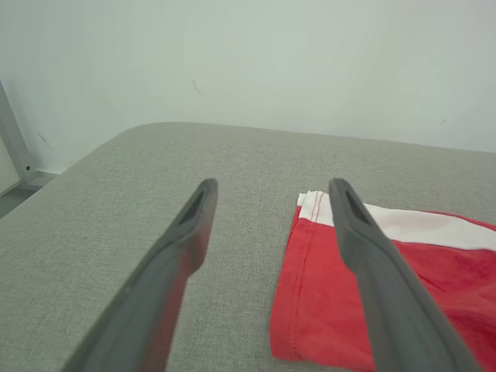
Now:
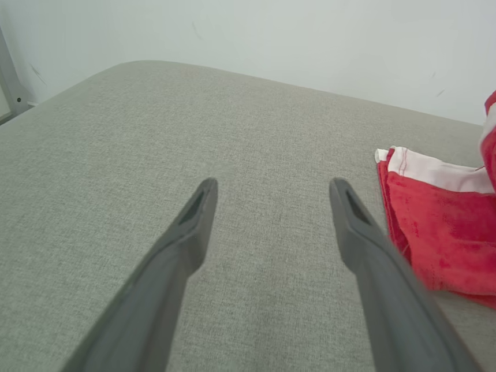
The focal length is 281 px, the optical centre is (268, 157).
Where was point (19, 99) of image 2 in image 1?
[28, 167]
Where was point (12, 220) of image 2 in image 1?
[33, 322]
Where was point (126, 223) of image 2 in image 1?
hidden
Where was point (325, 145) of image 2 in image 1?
hidden
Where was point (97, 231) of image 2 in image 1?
hidden
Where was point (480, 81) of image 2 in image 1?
[480, 106]
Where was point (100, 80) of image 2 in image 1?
[109, 151]
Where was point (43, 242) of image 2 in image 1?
[66, 345]
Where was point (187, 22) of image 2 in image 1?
[188, 80]
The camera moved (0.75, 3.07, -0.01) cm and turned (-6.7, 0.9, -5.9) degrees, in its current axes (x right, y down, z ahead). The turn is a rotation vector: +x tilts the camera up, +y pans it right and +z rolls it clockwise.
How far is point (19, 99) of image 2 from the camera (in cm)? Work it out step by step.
Match in image 1: (28, 167)
Lens distortion: too large to triangulate
Estimated depth ≈ 74.4 cm
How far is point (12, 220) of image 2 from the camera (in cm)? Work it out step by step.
Match in image 1: (33, 322)
Lens distortion: too large to triangulate
Estimated depth ≈ 19.9 cm
